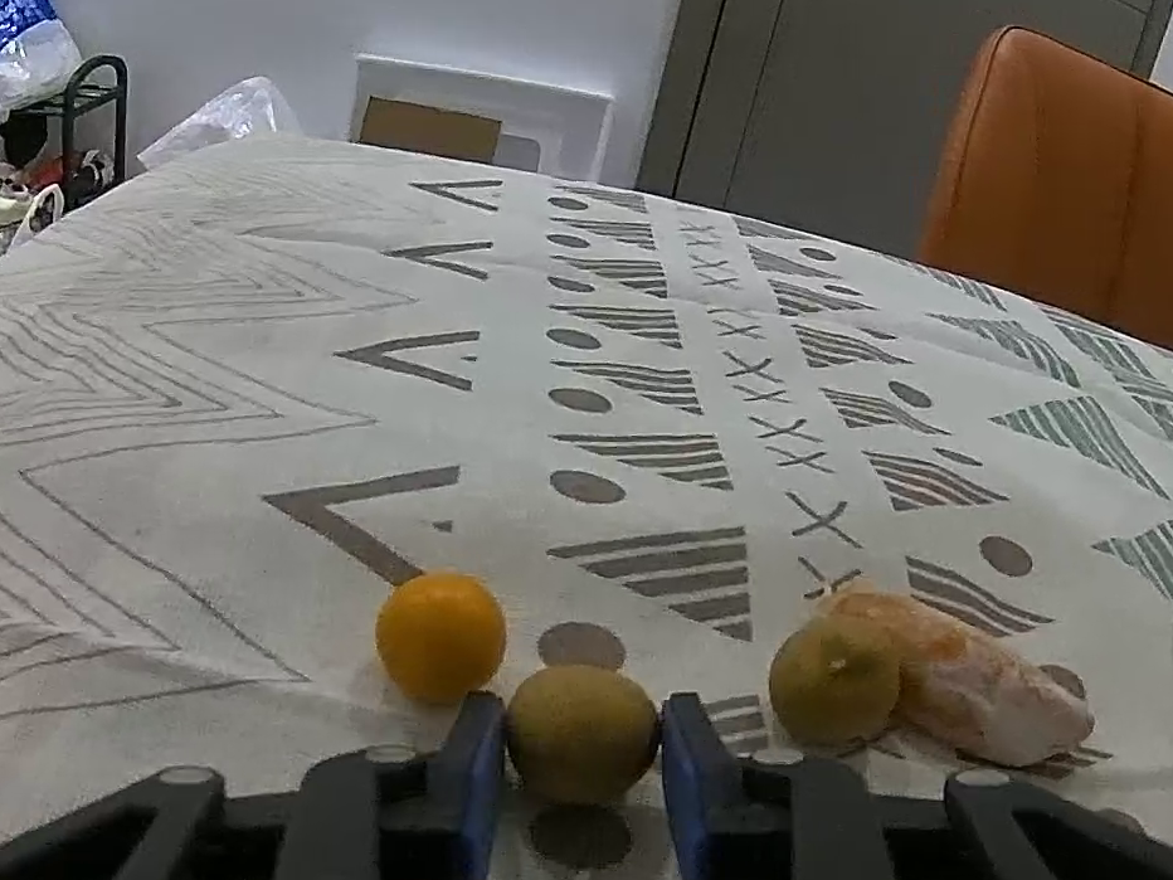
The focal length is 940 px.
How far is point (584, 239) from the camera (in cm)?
39.5
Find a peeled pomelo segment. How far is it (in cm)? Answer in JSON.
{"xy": [988, 693], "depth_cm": 18.9}
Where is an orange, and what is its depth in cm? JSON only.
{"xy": [441, 638], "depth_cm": 17.1}
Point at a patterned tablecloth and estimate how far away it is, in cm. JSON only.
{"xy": [95, 472], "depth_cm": 20.2}
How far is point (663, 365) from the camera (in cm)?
31.2
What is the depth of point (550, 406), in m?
0.265
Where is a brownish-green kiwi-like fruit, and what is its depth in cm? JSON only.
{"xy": [582, 730], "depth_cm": 14.3}
